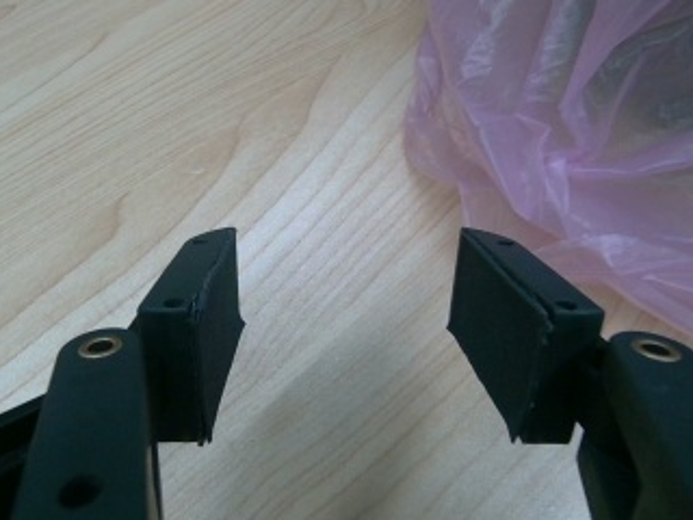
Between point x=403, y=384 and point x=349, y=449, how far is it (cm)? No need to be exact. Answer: 2
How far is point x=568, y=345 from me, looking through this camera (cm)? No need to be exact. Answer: 7
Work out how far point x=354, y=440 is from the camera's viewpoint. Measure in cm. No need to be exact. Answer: 12
